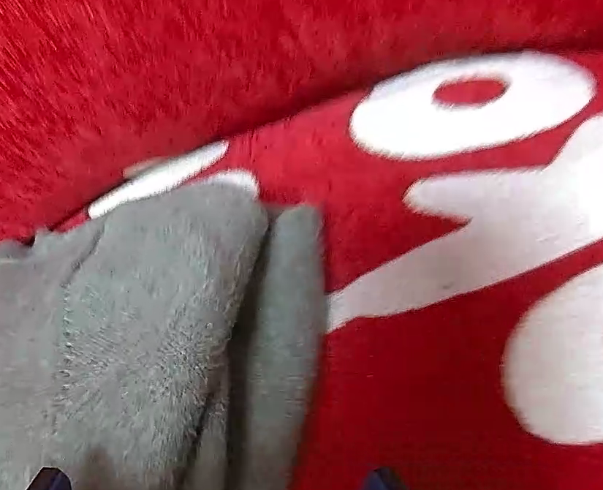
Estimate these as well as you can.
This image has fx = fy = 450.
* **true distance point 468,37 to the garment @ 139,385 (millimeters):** 195
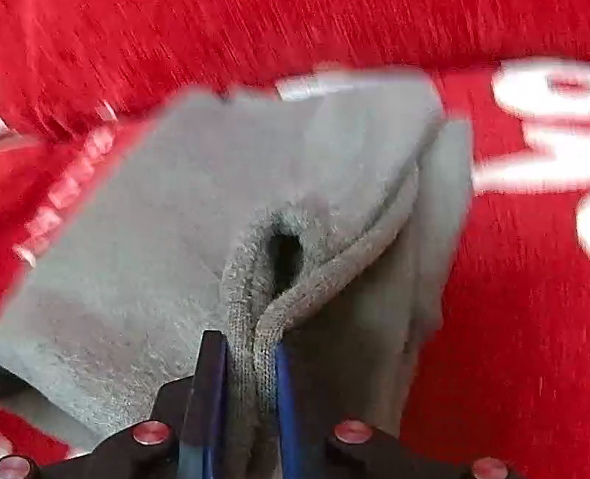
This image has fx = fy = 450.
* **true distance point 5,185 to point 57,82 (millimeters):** 130
